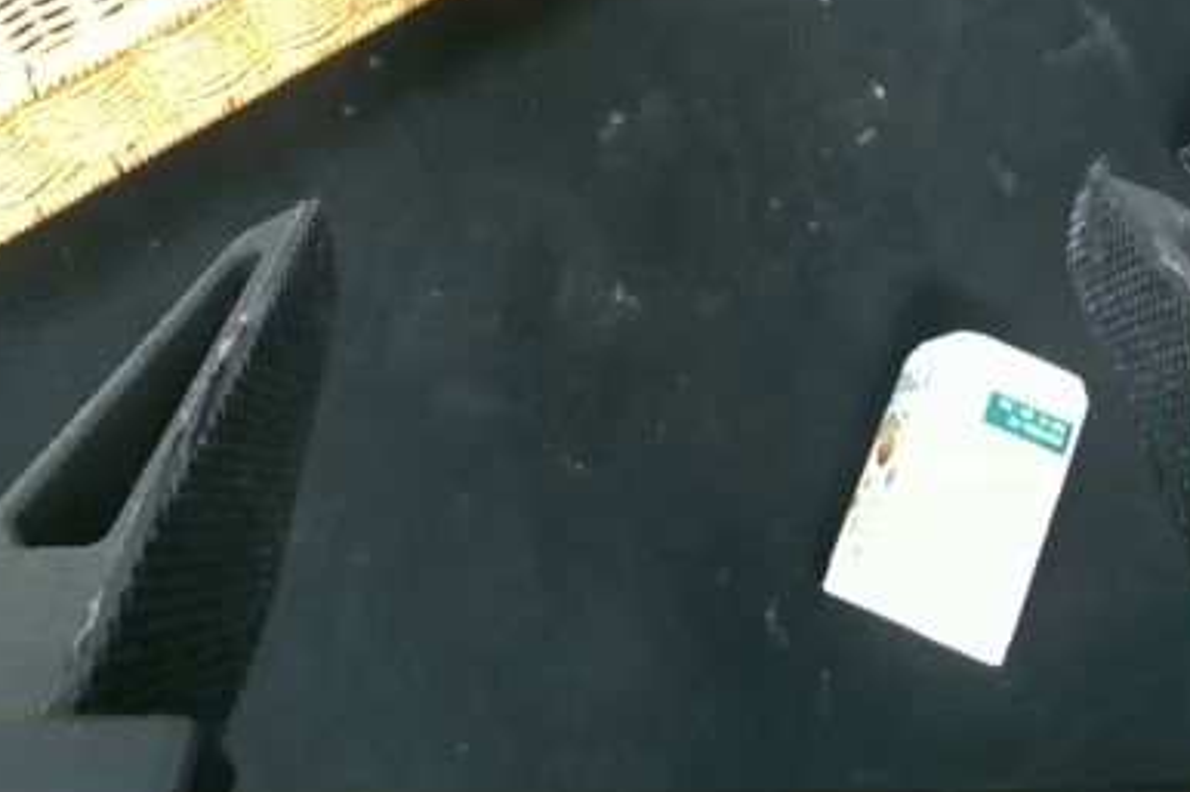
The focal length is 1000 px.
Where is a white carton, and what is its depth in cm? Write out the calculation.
Pixel: (944, 525)
Edges: (910, 627), (1014, 350)
Size in the image = √((1014 − 910)² + (627 − 350)²) = 296 px
Real size ≈ 7.8 cm
Distance from the camera = focal length × real size ÷ size in the image = 1000 × 7.8 ÷ 296 = 26.4 cm
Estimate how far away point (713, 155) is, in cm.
31.5
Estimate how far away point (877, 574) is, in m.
0.257
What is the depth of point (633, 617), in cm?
28.6
